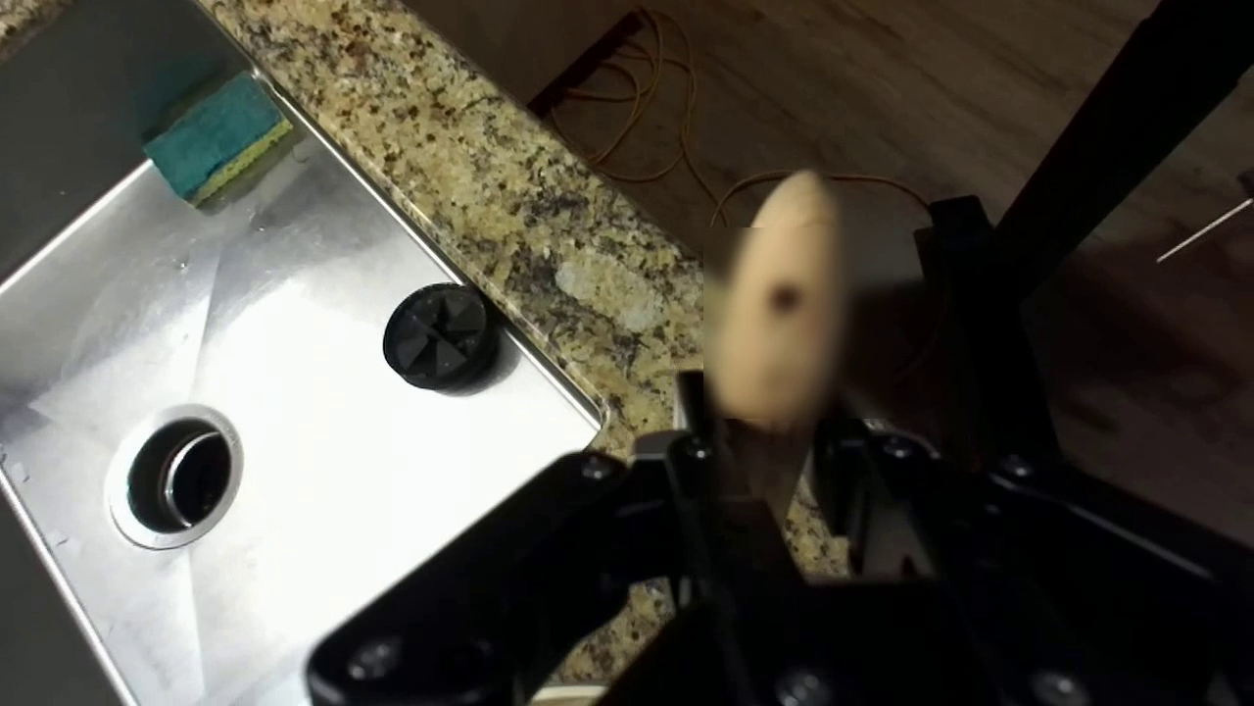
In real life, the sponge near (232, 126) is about 11 cm long.
